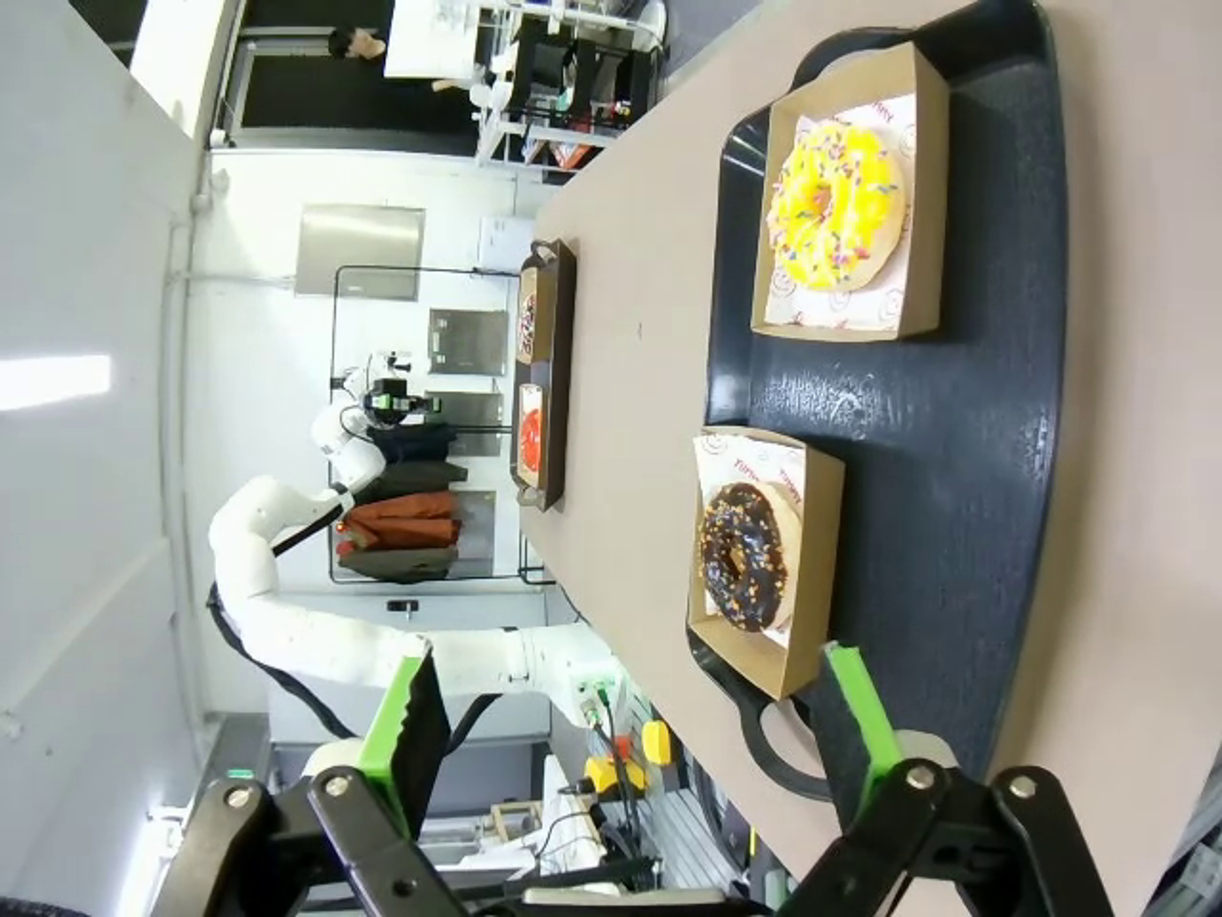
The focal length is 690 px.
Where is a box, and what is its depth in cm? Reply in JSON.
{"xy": [871, 77], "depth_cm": 30.8}
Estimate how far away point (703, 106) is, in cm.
54.1
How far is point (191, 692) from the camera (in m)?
3.636
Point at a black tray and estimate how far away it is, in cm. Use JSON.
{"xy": [940, 421], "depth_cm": 29.9}
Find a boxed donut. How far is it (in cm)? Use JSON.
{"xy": [770, 488], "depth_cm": 39.2}
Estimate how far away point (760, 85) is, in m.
0.450
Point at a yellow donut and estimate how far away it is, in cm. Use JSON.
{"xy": [837, 201], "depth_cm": 31.2}
